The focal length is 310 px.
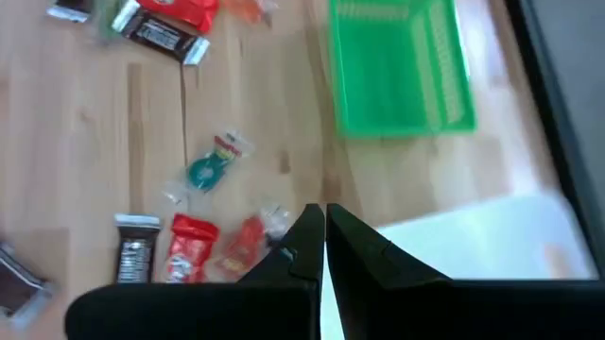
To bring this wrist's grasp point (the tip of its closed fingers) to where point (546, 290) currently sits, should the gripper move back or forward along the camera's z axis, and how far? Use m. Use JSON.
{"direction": "back", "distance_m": 0.073}

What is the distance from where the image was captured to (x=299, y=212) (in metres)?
0.26

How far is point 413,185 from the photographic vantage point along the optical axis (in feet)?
0.94

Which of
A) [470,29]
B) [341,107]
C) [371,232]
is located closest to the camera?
[371,232]

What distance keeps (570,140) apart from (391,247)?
13.52 inches

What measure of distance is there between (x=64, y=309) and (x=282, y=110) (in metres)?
0.23

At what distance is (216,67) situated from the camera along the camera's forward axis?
0.914 feet

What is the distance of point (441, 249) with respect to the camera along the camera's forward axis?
27.2cm

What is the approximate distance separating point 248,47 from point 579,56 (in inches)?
15.08

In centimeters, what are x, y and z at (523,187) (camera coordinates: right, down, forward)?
(22.1, 1.9, 30.5)

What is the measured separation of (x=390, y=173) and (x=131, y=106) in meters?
0.23

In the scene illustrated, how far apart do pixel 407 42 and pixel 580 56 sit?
225 mm

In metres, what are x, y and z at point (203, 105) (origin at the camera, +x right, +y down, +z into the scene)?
(-0.085, -0.055, 0.269)

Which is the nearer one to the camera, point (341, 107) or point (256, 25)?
point (341, 107)

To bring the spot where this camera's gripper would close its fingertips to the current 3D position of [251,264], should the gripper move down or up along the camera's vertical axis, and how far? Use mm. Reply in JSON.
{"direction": "down", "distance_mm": 59}

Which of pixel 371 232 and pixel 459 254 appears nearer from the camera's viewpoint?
pixel 371 232

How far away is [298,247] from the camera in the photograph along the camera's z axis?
72 millimetres

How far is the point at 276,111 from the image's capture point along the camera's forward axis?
279mm

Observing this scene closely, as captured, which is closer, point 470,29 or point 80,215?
point 80,215

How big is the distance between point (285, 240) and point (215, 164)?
196 millimetres

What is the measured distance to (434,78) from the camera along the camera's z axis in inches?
11.20

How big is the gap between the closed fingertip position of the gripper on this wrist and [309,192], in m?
0.16

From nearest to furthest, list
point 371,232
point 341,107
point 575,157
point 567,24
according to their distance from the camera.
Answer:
point 371,232, point 341,107, point 575,157, point 567,24

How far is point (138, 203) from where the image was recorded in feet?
0.80

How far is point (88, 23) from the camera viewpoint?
267 millimetres

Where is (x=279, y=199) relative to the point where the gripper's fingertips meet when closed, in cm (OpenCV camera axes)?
(-2.9, 0.8, 15.4)

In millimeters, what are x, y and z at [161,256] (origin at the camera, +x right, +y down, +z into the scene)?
(-108, 68, 238)
